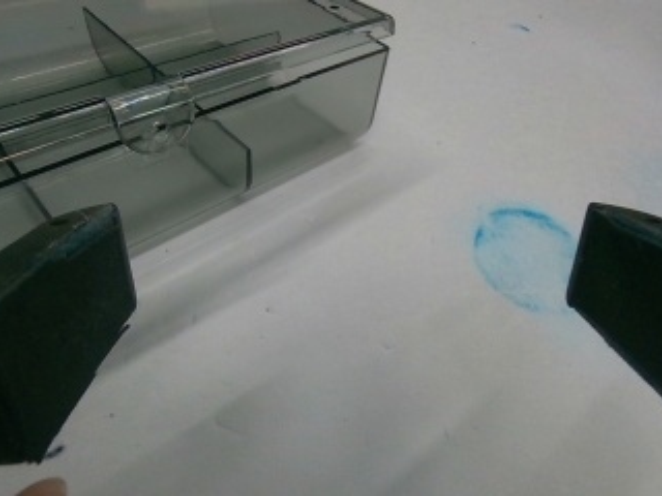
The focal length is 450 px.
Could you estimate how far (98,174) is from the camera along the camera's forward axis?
11.3cm

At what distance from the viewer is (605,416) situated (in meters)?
0.128

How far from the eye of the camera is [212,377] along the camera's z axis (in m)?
0.122

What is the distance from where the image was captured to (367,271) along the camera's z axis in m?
0.151

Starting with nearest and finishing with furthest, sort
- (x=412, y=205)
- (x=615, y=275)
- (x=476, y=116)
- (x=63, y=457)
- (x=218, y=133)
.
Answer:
1. (x=615, y=275)
2. (x=63, y=457)
3. (x=218, y=133)
4. (x=412, y=205)
5. (x=476, y=116)

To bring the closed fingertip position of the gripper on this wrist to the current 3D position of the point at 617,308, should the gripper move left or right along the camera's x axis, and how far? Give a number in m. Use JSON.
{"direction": "right", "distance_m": 0.043}

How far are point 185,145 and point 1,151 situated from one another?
4.4 centimetres

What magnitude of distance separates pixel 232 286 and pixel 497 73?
0.653ft

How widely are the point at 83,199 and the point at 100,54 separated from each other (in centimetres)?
12.3

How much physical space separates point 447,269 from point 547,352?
4.0 centimetres

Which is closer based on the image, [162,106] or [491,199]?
[162,106]

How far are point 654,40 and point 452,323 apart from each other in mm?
302

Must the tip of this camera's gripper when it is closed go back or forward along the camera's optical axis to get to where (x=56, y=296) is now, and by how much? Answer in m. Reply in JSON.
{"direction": "back", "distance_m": 0.045}

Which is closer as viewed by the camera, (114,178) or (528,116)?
(114,178)

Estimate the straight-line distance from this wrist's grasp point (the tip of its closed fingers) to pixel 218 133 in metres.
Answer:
0.053

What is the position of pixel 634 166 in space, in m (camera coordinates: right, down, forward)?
(0.140, -0.038, 0.207)

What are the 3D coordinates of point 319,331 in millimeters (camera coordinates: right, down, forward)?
(-3, 25, 135)

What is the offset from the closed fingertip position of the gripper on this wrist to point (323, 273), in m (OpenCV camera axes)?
(-0.007, 0.013, 0.041)

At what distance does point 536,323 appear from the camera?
0.477 feet

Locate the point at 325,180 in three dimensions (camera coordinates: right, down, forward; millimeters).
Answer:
(-2, -26, 177)

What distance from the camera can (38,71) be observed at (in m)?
0.203

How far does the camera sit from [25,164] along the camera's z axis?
0.325ft

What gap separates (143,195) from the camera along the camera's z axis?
130 mm

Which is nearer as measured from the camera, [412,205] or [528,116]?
[412,205]

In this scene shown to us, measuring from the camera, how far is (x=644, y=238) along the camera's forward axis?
6.8 cm

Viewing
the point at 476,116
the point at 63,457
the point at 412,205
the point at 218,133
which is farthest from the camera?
the point at 476,116

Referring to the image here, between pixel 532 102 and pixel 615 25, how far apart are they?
152 mm
